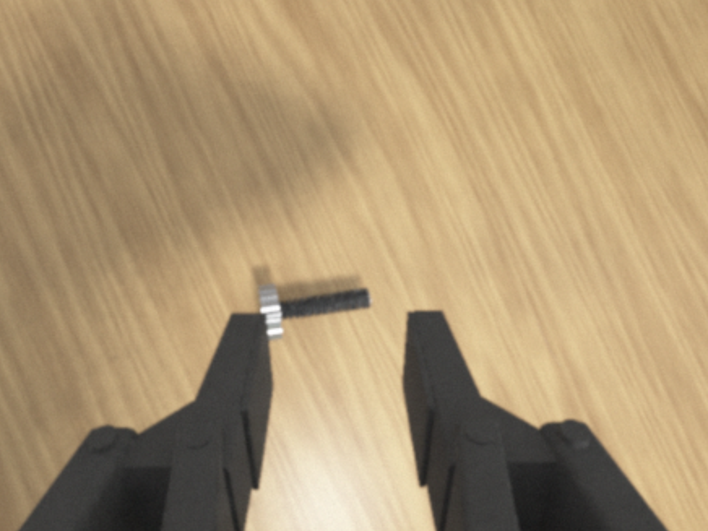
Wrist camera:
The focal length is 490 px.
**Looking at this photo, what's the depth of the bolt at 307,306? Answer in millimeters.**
248 mm

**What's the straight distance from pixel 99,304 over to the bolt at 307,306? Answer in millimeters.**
107 mm

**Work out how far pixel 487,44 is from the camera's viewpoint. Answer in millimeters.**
302 mm

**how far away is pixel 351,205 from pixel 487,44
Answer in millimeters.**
134 mm

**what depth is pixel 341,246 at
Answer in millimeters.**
273 mm

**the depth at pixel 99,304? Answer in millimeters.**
247 mm

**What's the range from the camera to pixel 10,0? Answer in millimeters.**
251 mm

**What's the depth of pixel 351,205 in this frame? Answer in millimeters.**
276 mm

